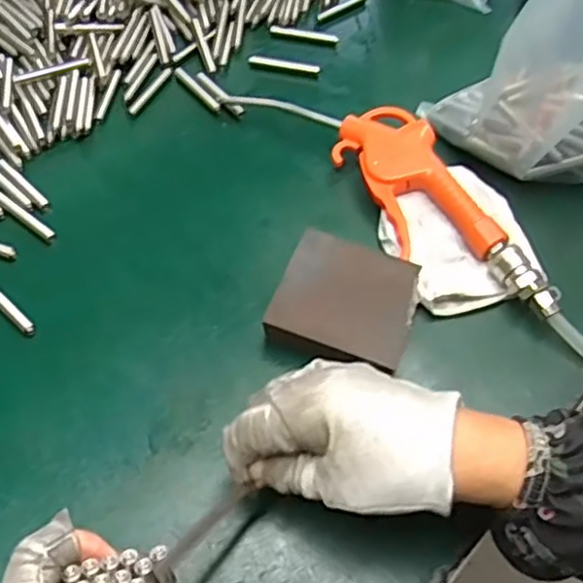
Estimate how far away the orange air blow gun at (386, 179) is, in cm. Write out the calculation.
Edges: (222, 96), (558, 309)
Real size ≈ 27.3 cm
Size in the image = √((558 - 222)² + (309 - 96)²) = 398 px
Focal length ≈ 690 px
Depth = focal length · real size / size in the image = 690 · 27.3 / 398 = 47.3 cm
